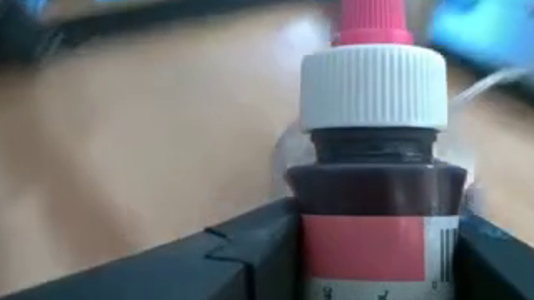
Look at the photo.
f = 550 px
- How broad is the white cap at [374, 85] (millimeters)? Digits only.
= 13
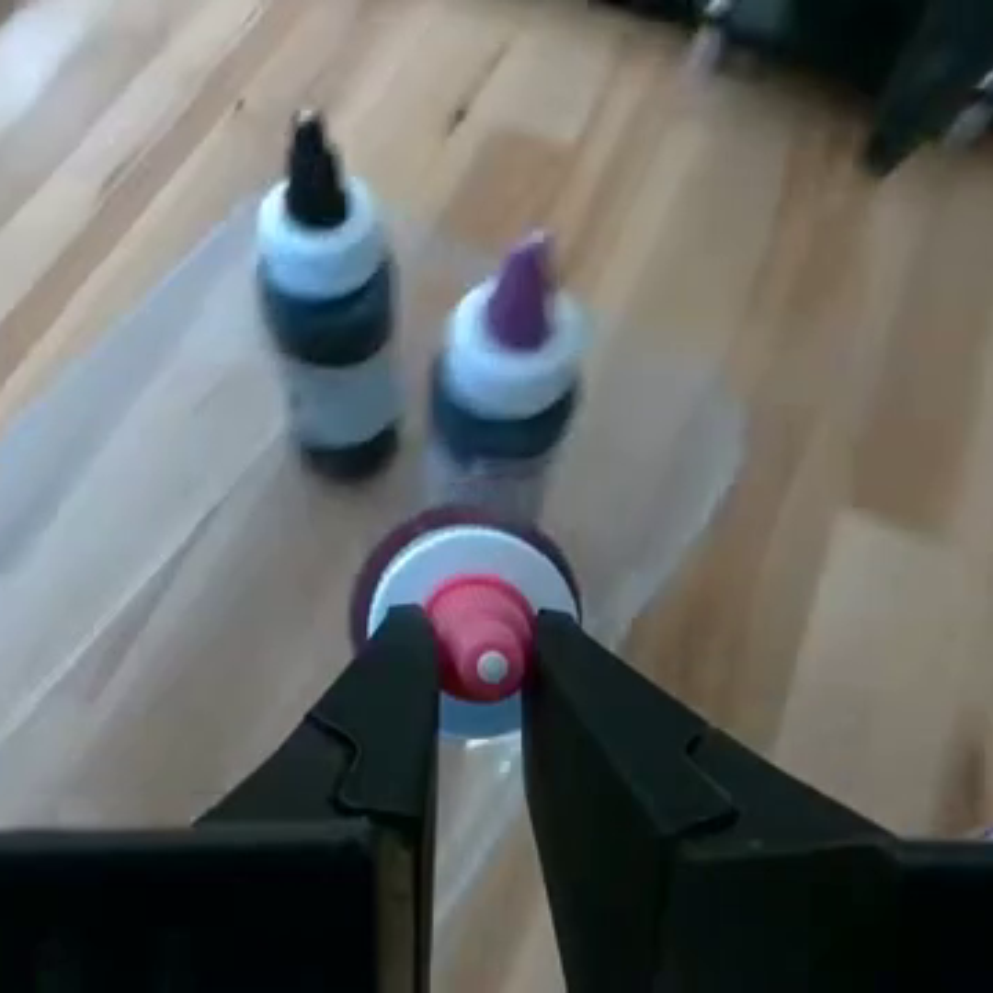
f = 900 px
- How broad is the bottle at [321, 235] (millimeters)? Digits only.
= 32
